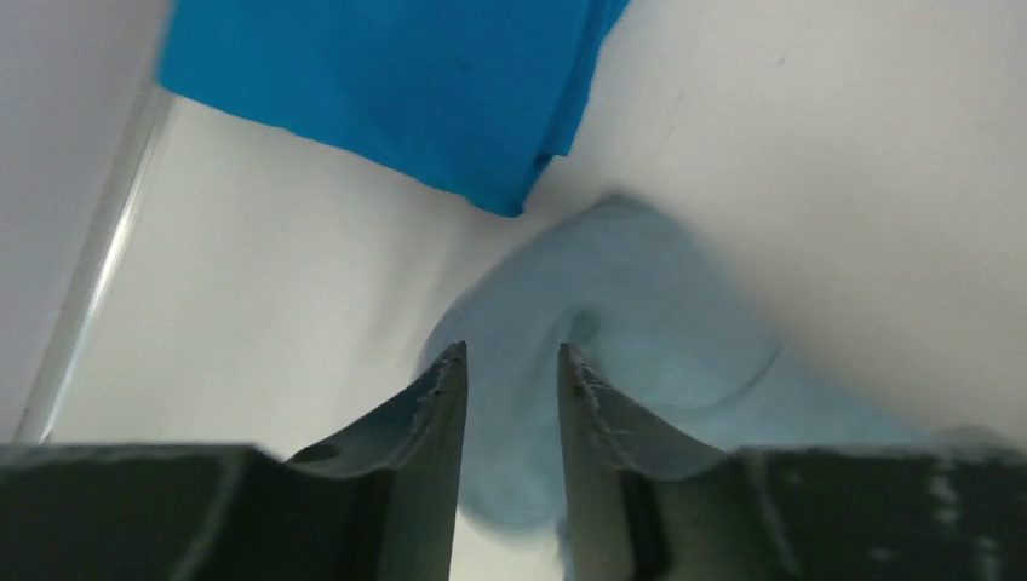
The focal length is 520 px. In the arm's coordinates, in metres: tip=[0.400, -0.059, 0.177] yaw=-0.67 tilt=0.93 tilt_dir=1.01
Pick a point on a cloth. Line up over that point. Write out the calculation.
Cloth: at (630, 315)
Where the gripper would land: (553, 336)
Gap right in the image ≈ 0.044 m
Gap up in the image ≈ 0.012 m
Image right, in the arm's axes = (cos(yaw), sin(yaw)) = (cos(-0.67), sin(-0.67)) = (0.784, -0.621)
Image up, in the arm's axes = (-sin(yaw), cos(yaw)) = (0.621, 0.784)
Move = gap right × image right + gap up × image up = 0.044 × (0.784, -0.621) + 0.012 × (0.621, 0.784) = (0.042, -0.018) m
Goal = tip + move = (0.400, -0.059) + (0.042, -0.018) = (0.442, -0.077) m
Length of the move = √(0.042² + (-0.018)²) = 0.046 m
Lined up before the move (within 0.02 m)? 0.046 ≥ 0.02, so no
